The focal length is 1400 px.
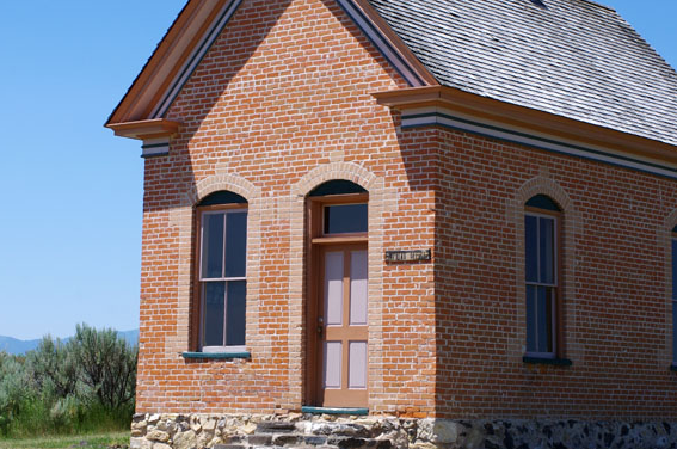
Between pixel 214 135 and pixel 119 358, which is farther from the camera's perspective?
pixel 119 358

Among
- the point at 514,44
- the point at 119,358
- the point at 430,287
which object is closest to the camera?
the point at 430,287

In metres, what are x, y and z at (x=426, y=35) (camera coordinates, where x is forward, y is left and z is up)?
(18.38, -1.16, 2.48)

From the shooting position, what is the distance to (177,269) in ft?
64.4

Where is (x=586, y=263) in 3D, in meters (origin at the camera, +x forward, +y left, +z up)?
(19.73, -3.48, -0.54)

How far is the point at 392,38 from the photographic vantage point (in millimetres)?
17600

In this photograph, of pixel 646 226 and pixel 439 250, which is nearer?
pixel 439 250

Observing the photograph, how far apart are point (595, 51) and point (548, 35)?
1.32 meters

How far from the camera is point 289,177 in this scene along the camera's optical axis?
733 inches

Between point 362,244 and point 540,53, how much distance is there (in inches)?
190

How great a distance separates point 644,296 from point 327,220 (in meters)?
5.31

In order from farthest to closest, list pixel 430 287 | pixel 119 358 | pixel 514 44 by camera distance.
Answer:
pixel 119 358 → pixel 514 44 → pixel 430 287

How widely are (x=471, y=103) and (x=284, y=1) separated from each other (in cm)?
312

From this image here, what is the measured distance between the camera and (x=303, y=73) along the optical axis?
18674mm

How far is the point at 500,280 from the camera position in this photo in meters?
18.3

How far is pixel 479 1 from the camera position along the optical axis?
21420 mm

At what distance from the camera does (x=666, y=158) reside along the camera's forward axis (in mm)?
21396

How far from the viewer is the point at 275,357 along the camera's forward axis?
1852cm

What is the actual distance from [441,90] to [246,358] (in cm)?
458

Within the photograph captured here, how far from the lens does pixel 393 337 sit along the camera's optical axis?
57.0 feet

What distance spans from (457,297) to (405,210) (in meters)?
1.27

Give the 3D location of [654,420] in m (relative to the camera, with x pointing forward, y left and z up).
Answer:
(20.94, -4.69, -2.91)

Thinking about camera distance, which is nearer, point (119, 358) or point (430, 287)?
point (430, 287)
